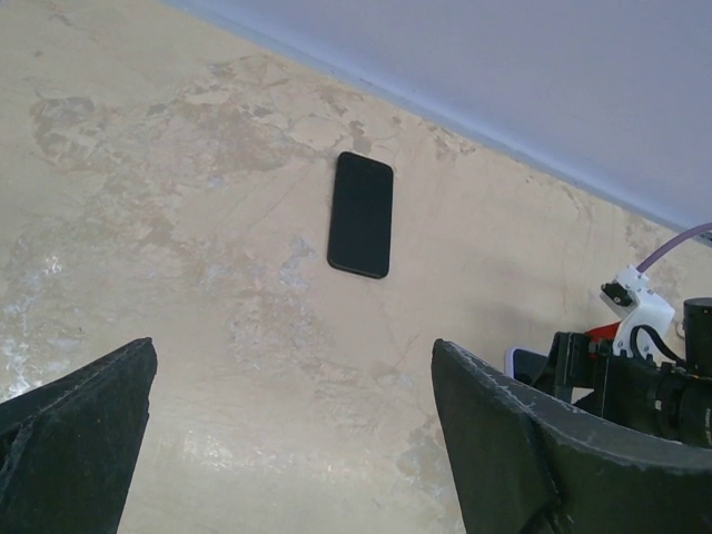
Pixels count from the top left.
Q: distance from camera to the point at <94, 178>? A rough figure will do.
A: 17 inches
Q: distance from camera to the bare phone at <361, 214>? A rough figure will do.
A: 21 inches
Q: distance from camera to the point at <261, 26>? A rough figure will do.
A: 23 inches
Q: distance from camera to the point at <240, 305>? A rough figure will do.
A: 17 inches
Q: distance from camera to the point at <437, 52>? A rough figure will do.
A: 23 inches
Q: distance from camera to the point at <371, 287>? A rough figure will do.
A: 20 inches
